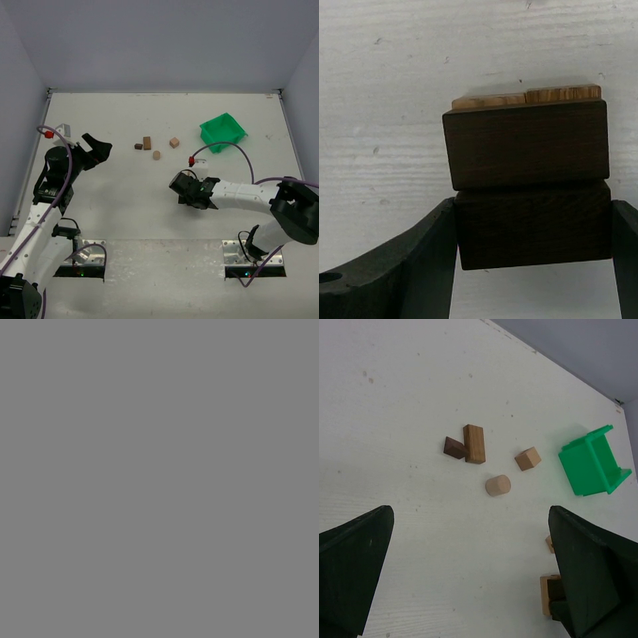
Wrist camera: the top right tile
**Question:** whats closer to the camera the surface at [597, 248] or the surface at [384, 24]
**Answer:** the surface at [597, 248]

**Question:** How far does the dark brown block near [532, 226] sit from the surface at [614, 224]? Answer in meters.
**Answer:** approximately 0.031 meters

**Question:** What depth would a depth sensor at the camera report for the dark brown block near [532, 226]? Answer in meters.
**Answer:** approximately 0.138 meters

